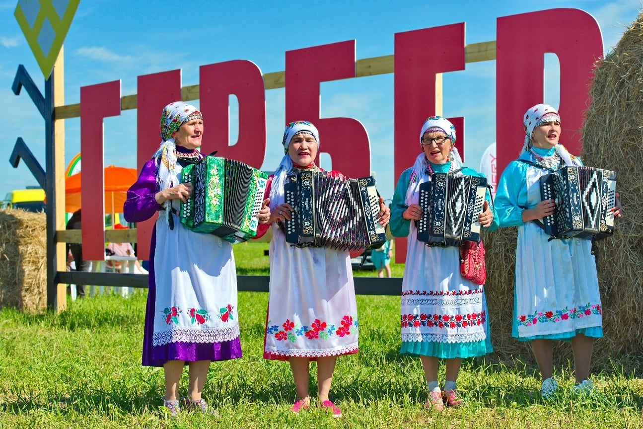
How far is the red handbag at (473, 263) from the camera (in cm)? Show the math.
Endpoints: (474, 241), (474, 283)
Physical span ≈ 25.4 cm
Span in pixels = 283 − 241 = 42 px
Focal length ≈ 640 px
Depth = focal length × physical span ÷ span in pixels = 640 × 25.4 ÷ 42 = 387.0 cm
